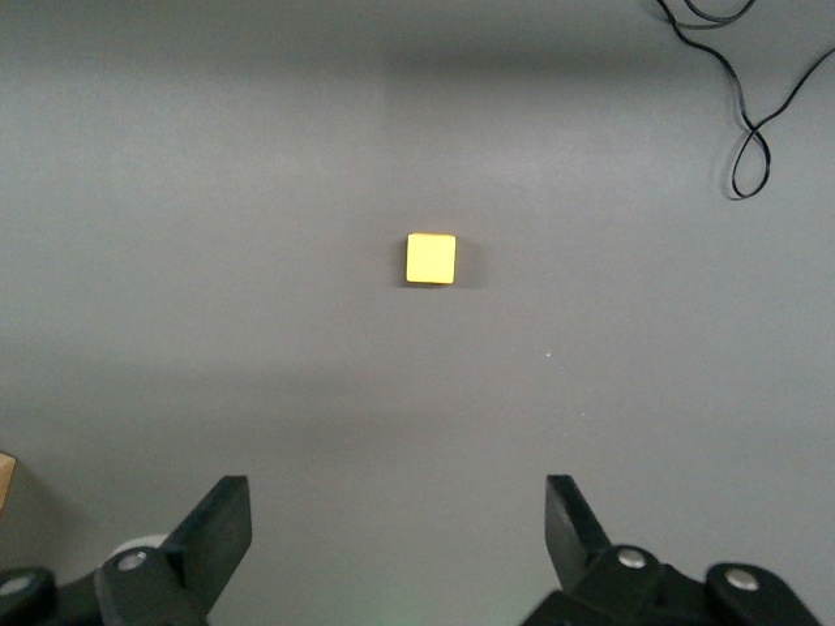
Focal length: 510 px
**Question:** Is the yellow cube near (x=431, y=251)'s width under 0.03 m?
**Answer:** No

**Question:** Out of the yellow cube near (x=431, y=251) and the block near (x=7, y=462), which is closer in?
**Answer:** Should be the yellow cube.

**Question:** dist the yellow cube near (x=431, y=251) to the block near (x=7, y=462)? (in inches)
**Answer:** approx 24.3 in

